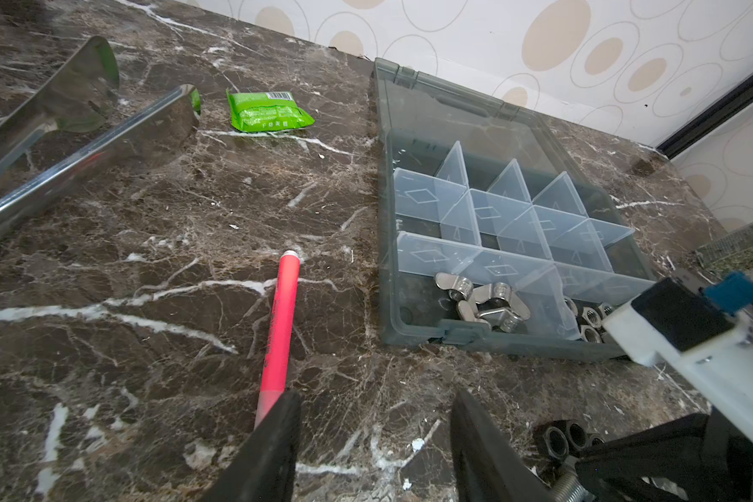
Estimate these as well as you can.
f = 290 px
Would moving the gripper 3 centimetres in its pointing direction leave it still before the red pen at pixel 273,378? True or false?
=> true
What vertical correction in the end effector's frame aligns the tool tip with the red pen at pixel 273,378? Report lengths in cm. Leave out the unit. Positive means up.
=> -6.9
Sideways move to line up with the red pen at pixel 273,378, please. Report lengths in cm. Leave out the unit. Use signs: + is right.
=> -6.4
